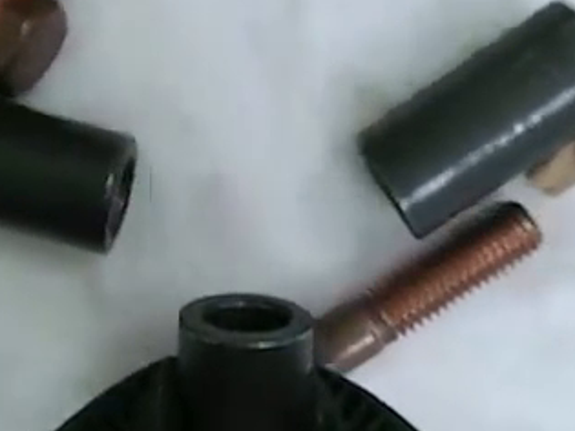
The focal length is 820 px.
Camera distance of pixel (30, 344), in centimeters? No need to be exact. About 14 cm.
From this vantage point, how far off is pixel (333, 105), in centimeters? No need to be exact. About 13 cm.
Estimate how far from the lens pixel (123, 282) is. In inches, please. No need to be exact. About 5 in.
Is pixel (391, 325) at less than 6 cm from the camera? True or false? False.
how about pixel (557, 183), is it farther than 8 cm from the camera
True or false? True.
